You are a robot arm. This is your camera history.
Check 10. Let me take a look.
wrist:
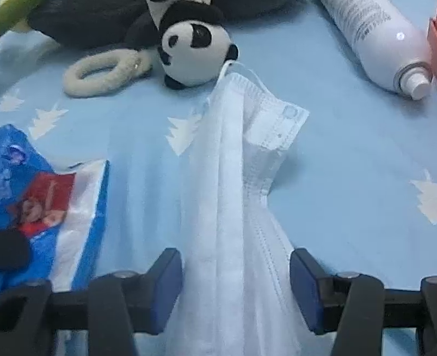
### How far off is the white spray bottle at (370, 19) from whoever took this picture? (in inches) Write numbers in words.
Twelve inches

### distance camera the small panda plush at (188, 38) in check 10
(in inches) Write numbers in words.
Eleven inches

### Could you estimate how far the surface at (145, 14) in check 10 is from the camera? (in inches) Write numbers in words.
Fourteen inches

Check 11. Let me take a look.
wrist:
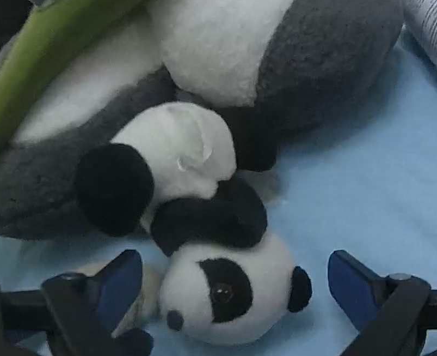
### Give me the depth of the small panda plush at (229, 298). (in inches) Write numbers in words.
Six inches

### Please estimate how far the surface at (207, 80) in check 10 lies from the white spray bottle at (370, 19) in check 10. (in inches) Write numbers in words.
Six inches

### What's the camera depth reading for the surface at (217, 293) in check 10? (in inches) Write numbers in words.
Five inches

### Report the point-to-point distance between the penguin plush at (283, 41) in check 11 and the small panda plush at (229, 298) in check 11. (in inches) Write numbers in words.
Five inches

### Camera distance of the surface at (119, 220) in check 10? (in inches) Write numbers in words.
Nine inches

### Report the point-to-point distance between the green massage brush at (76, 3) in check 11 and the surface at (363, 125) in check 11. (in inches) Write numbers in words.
Seven inches

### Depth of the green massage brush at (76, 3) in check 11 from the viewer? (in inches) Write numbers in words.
Seven inches

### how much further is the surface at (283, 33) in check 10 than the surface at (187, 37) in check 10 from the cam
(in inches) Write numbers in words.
Three inches

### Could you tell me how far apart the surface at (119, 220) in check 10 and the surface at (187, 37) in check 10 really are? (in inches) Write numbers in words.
Six inches

